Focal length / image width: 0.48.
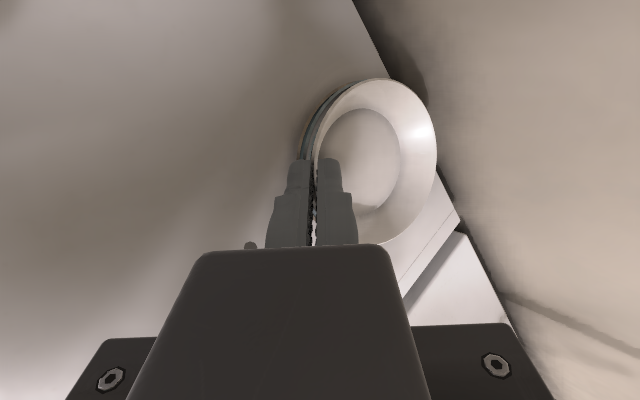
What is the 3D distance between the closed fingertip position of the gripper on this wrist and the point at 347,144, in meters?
0.040

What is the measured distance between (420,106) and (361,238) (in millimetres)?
91

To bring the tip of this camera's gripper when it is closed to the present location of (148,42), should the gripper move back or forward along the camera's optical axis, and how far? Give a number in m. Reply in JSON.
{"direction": "back", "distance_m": 0.019}

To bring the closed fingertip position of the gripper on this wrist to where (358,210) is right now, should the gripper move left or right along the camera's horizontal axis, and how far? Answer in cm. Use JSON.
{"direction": "right", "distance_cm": 2.8}

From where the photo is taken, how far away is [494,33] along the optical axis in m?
0.175

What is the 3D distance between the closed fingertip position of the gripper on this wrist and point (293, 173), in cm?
2.1

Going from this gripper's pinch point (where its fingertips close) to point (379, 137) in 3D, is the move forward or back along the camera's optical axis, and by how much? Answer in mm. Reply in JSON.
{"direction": "forward", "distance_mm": 42}

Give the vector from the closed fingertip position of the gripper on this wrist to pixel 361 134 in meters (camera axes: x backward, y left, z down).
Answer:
(-0.033, -0.029, -0.027)

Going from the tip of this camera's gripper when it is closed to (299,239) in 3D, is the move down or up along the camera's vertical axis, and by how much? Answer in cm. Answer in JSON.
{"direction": "down", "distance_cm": 2.7}

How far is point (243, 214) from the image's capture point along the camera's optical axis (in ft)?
0.621

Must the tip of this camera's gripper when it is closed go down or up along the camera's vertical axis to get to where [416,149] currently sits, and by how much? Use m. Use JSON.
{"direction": "up", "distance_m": 0.021}

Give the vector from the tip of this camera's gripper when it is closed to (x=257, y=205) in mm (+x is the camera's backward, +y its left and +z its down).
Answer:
(-25, 35, 17)

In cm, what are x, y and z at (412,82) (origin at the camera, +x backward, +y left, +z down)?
(-24.3, -7.1, -9.0)

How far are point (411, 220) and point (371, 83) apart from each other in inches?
3.67

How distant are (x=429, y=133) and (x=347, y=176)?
0.206 ft

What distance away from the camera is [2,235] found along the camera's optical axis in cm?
13.4

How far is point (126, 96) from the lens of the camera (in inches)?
5.83

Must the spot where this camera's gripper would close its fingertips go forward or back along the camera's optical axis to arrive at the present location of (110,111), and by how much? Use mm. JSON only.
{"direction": "back", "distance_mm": 22}

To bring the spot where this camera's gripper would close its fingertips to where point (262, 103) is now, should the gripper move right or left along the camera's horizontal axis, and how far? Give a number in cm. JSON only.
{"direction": "left", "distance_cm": 3.1}

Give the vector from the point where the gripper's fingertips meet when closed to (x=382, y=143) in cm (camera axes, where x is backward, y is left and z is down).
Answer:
(-4.4, -4.4, -2.4)
